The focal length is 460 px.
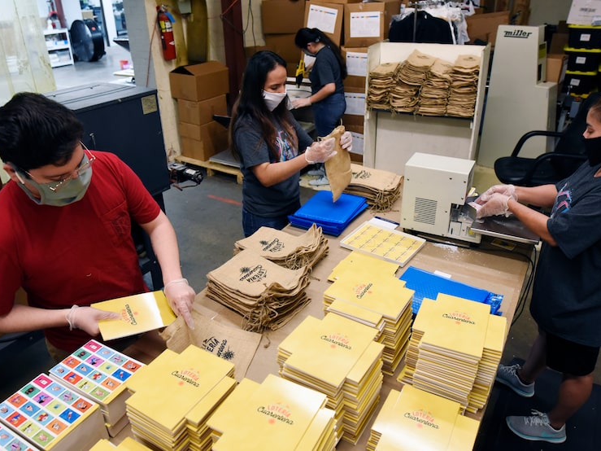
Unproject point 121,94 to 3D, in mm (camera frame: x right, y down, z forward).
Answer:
(-1084, -796, 2796)

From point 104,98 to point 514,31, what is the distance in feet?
12.8

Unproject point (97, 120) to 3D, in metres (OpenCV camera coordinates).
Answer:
(-1.16, -0.60, 2.64)

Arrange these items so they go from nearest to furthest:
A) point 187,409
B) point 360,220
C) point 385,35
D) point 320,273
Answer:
1. point 187,409
2. point 320,273
3. point 360,220
4. point 385,35

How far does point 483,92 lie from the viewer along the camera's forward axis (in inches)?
149

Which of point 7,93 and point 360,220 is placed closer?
point 360,220

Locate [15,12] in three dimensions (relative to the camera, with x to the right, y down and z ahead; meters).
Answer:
(-2.31, -1.73, 3.75)

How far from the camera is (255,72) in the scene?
206 centimetres

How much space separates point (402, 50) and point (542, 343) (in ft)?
8.78

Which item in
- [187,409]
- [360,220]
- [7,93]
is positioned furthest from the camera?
[7,93]

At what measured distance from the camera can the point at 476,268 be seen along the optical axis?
6.55 feet

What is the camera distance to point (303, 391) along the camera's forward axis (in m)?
1.12

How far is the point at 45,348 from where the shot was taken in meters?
2.87

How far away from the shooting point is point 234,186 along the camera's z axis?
5.01 m

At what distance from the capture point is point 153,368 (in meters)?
1.22

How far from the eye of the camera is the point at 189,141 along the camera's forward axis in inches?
204

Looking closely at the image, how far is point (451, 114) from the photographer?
3682 millimetres

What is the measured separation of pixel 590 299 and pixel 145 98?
8.45 feet

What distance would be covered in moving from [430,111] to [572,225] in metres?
2.37

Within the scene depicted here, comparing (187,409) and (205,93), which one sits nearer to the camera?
(187,409)

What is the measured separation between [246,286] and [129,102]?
1.68 m

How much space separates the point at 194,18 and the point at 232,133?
11.5 ft
